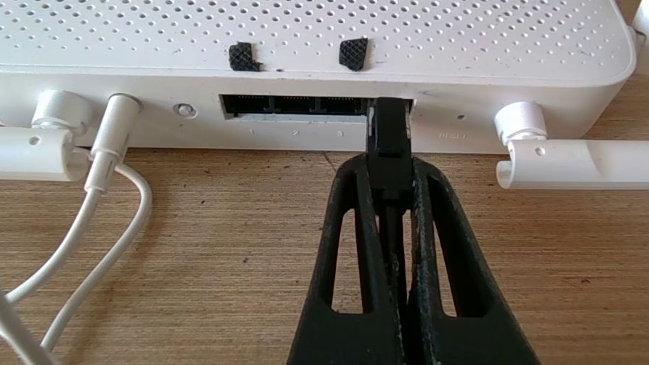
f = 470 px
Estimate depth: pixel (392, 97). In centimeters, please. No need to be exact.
Depth: 13cm.
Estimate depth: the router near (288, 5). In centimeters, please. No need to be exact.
Depth: 14cm.
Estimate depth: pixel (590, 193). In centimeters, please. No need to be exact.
Depth: 15cm.
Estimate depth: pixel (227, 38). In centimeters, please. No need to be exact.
Depth: 13cm.
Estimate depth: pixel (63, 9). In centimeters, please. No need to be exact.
Depth: 14cm.
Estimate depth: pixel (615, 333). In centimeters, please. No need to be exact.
Depth: 12cm.
